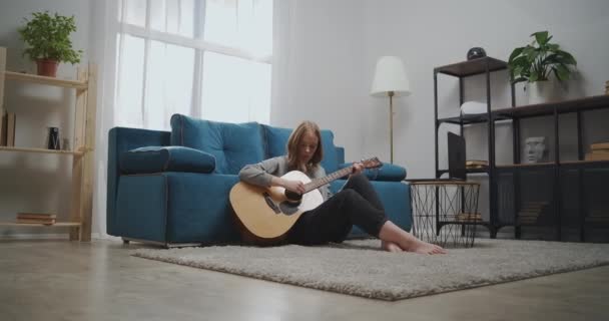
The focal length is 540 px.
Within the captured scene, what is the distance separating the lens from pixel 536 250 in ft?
8.21

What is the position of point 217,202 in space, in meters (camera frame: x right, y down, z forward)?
(-0.43, 0.21, 2.70)

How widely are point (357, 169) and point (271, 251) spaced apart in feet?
2.07

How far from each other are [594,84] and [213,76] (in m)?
2.80

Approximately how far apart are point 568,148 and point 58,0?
11.9 feet

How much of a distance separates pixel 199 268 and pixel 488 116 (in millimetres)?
2788

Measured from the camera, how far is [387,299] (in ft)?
3.95

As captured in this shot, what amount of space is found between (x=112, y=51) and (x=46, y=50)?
52 centimetres

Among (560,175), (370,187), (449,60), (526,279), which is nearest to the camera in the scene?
(526,279)

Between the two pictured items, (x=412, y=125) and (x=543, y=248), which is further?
(x=412, y=125)

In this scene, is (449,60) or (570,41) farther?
(449,60)

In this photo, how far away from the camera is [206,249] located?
233 cm

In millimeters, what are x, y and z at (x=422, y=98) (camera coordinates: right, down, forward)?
(1046, -548, 4816)

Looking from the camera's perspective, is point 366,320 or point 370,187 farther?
point 370,187

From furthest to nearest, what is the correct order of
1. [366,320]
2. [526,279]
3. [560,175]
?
[560,175]
[526,279]
[366,320]

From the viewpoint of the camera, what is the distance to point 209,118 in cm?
430

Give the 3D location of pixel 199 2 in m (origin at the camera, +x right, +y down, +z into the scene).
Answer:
(-0.83, -1.25, 4.30)

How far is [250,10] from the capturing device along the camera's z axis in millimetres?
4590

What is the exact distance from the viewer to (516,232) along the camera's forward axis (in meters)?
3.76

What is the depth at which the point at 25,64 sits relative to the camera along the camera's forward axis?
137 inches

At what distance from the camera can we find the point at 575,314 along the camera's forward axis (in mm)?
1090

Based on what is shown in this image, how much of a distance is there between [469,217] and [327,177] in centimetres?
71

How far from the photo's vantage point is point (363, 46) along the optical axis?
5.43 metres
